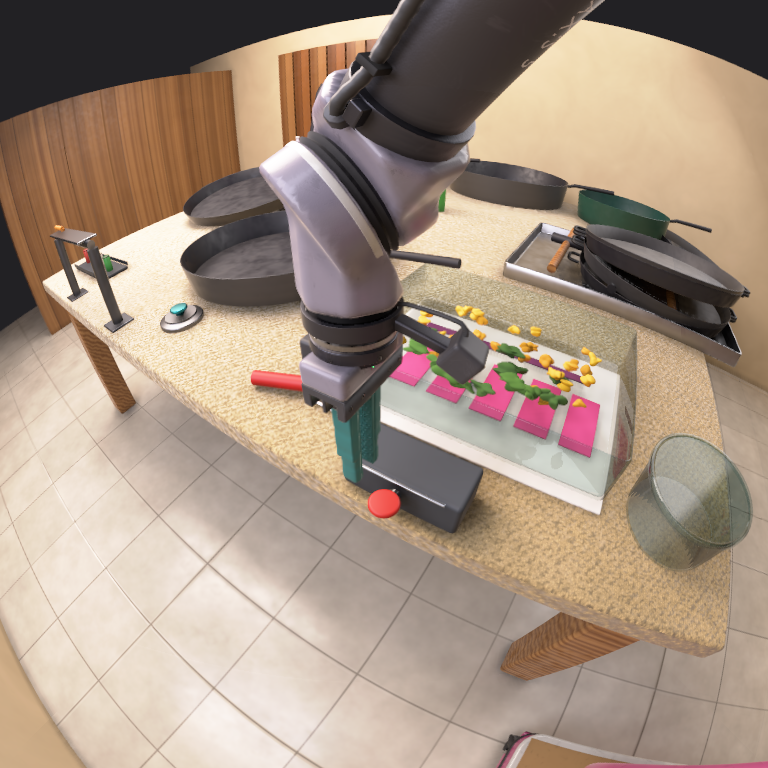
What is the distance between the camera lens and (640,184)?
165.3 centimetres

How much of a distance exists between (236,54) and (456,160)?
3892mm

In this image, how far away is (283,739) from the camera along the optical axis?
678mm

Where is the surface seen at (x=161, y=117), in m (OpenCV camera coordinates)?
(-1.835, -2.198, 2.212)

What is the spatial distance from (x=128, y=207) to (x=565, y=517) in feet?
11.210

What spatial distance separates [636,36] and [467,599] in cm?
279.6

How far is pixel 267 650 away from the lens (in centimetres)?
88.1

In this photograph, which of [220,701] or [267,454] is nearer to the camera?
[267,454]

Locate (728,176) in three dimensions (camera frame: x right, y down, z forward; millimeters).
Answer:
(1948, -1173, 1281)

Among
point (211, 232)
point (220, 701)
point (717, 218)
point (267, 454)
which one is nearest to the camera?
point (267, 454)

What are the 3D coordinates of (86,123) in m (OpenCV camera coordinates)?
(-2.183, -1.911, 1.703)

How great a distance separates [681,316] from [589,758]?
110.2cm

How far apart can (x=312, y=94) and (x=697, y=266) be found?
108.37 inches

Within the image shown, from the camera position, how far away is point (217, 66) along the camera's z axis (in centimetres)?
251.0

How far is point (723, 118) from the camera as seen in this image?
1.105 m

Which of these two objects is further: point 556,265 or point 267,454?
point 556,265

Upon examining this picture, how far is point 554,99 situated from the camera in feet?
5.337

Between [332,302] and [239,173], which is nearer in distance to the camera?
[332,302]

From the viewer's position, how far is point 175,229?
1370mm

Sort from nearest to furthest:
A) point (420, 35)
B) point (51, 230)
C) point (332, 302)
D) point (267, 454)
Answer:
point (420, 35), point (332, 302), point (267, 454), point (51, 230)

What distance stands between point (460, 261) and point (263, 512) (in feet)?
3.422

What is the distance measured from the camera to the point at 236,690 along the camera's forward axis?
0.774 m

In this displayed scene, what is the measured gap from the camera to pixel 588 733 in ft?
2.099
